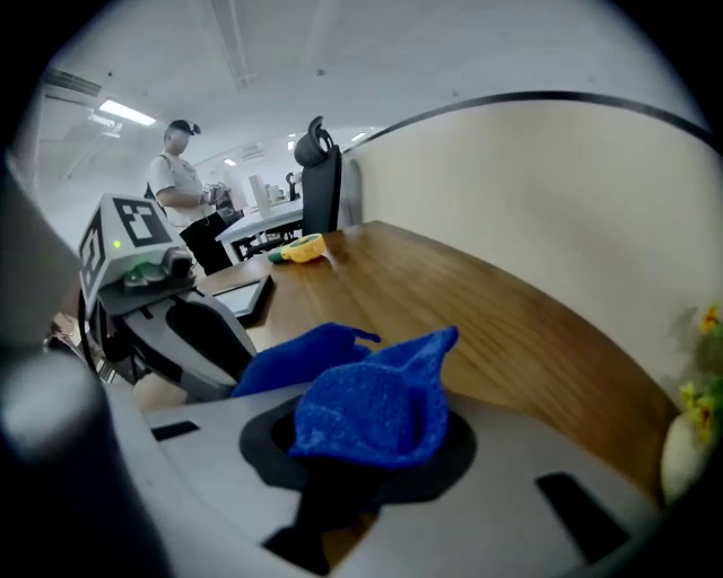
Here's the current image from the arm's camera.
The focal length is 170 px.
camera to the office chair seen at 319,169 distance pls
Measure in cm. A rough figure will do. Spell it out.
Sixty-one centimetres.
camera to the point at 436,247 distance pls
Measure in cm. A rough figure will do. Spell it out.
Thirty-two centimetres.
camera to the point at 434,246 distance pls
Measure in cm. A rough figure will do. Spell it out.
Thirty-three centimetres.
camera to the point at 461,206 distance pls
Measure in cm. A rough figure will do. Spell it out.
Twenty-six centimetres.
camera to the point at 260,202 distance pls
Measure in cm. A rough figure will do. Spell it out.
One hundred thirteen centimetres.
camera to the point at 445,191 distance pls
Measure in cm. A rough figure will do. Spell it out.
Twenty-eight centimetres.
Can you measure the point at 260,202 to the point at 434,246, in cm? A rough figure will do. Spell it out.
One hundred thirty-nine centimetres.
